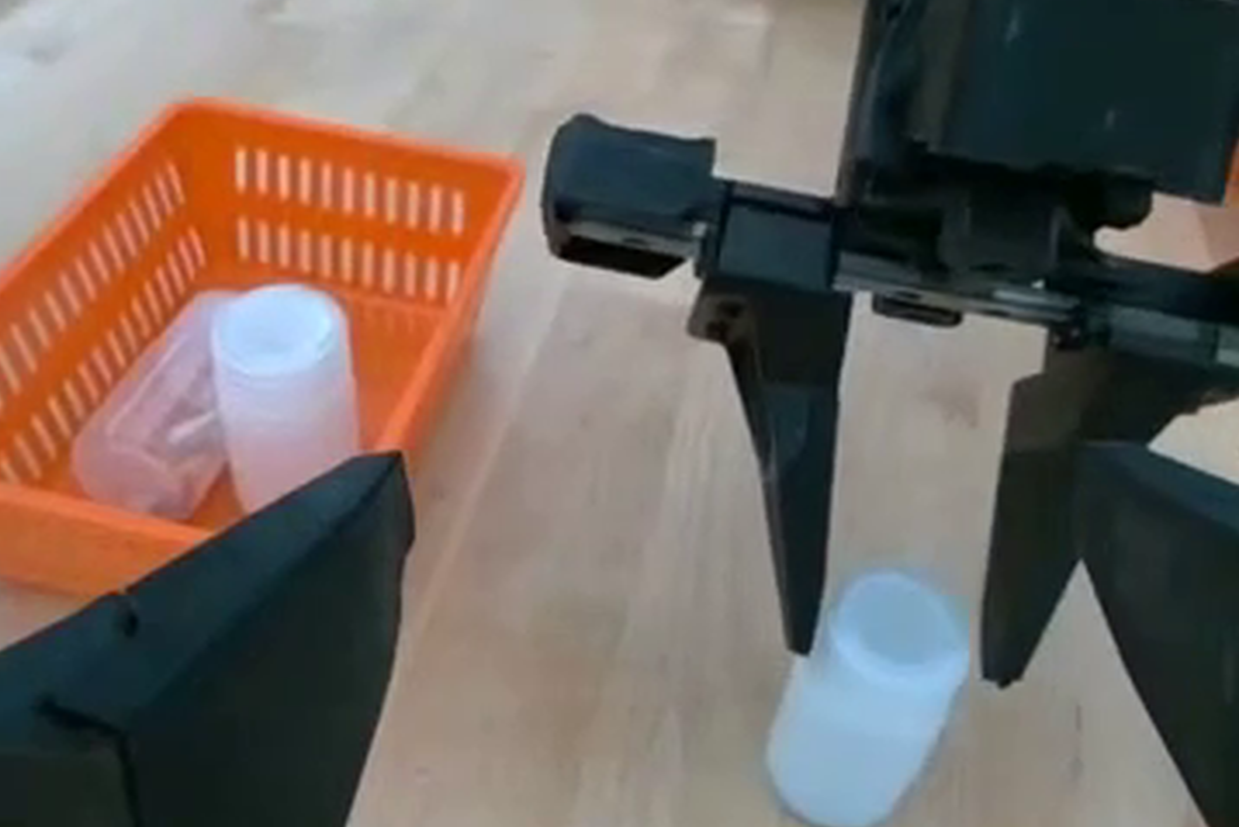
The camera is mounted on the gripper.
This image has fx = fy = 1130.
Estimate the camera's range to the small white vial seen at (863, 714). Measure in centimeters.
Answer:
Approximately 22.7cm.
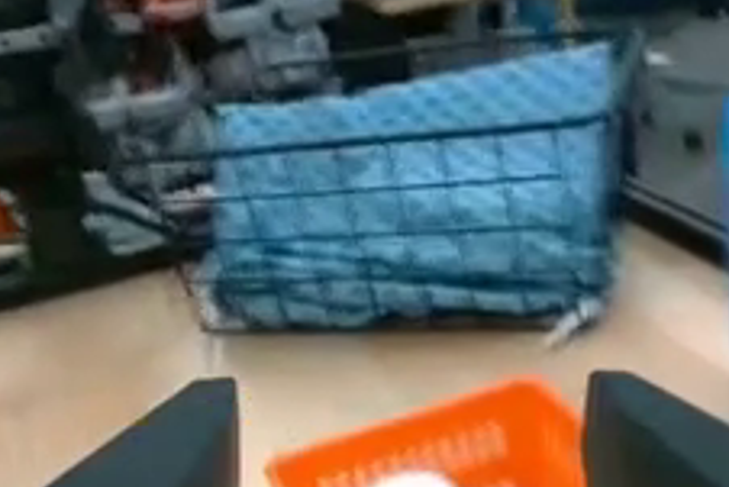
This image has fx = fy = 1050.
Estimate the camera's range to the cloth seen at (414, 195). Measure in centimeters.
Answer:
Approximately 56.4cm.
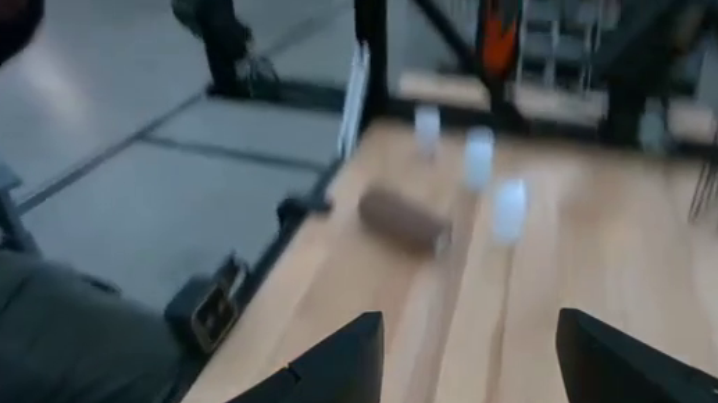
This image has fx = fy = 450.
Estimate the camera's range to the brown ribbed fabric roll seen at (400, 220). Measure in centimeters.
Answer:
Approximately 46.2cm.
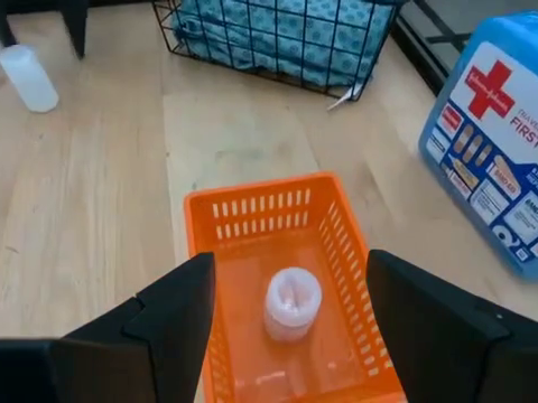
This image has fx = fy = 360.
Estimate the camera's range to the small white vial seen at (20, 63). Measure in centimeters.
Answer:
Approximately 34.6cm.
